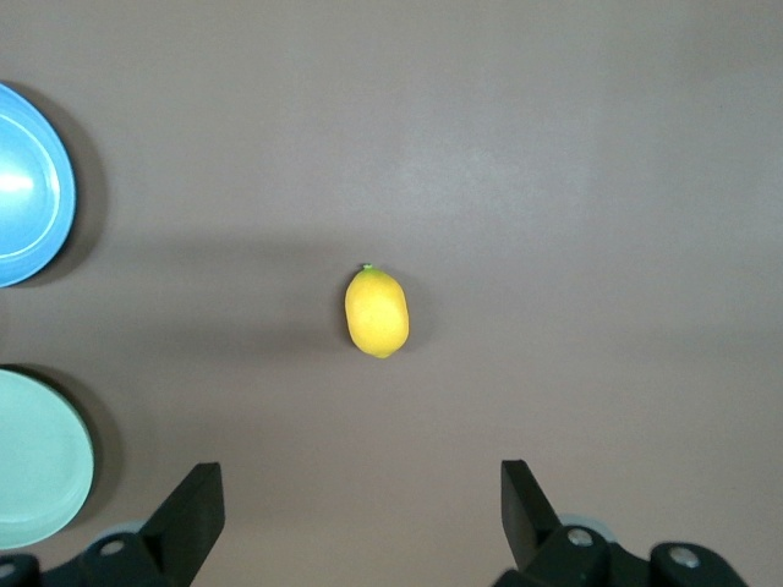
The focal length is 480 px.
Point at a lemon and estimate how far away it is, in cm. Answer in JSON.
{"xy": [376, 308], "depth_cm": 43.8}
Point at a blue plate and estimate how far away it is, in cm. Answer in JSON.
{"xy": [37, 174], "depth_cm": 45.1}
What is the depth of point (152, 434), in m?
0.506
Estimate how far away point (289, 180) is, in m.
0.471
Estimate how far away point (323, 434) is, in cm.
51.4
